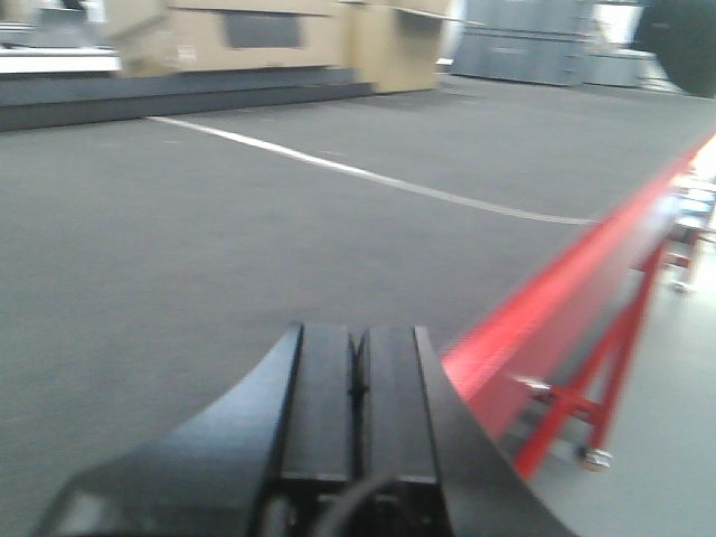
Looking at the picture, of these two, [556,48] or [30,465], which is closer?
[30,465]

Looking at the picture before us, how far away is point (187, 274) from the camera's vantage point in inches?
18.99

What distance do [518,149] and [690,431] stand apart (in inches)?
38.32

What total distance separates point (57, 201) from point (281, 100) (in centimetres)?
81.9

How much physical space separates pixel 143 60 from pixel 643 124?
1235mm

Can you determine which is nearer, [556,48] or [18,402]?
[18,402]

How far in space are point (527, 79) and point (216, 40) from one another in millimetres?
1692

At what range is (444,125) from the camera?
1272mm

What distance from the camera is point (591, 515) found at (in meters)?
1.179

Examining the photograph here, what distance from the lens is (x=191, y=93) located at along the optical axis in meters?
1.175

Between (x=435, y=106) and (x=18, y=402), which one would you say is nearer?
(x=18, y=402)

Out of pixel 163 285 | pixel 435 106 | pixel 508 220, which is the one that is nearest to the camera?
pixel 163 285

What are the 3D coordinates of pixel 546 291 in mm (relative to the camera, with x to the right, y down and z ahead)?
(162, 40, 450)

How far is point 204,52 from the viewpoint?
115.8 centimetres

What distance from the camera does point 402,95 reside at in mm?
1777

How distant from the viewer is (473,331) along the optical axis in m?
0.410

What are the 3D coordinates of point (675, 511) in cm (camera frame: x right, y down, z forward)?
(70.8, 58.5, 119.7)

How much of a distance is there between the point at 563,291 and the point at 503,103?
1374 millimetres

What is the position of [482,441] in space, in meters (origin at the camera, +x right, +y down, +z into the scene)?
(0.022, 0.032, 0.089)

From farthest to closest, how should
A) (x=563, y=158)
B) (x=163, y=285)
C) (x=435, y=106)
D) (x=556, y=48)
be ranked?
(x=556, y=48)
(x=435, y=106)
(x=563, y=158)
(x=163, y=285)

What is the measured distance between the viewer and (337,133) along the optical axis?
1.106 m

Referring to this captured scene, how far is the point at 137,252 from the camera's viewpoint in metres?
0.523

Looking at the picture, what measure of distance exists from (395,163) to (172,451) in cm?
84.0
